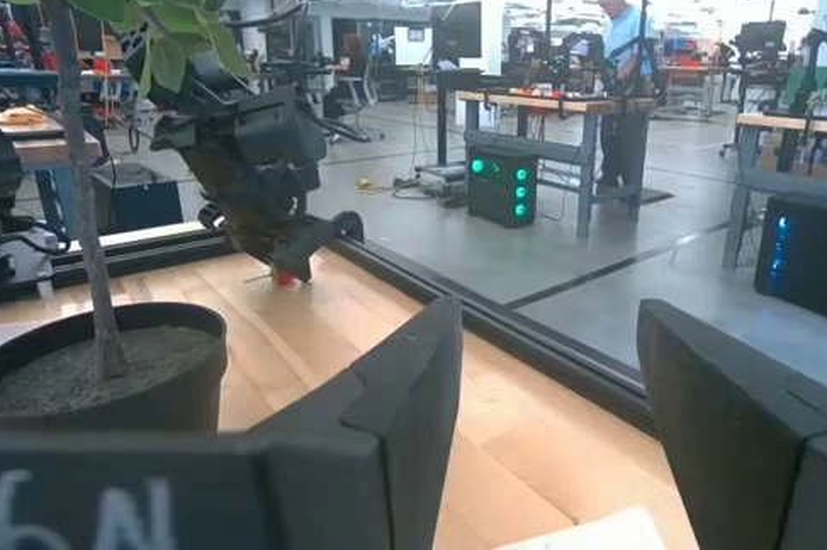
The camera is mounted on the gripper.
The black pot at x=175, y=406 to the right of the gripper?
no

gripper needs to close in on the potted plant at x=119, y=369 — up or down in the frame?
down

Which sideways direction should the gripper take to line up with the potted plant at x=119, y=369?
left

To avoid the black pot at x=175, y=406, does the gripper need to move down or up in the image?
up

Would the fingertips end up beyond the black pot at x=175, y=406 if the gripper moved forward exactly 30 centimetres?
yes

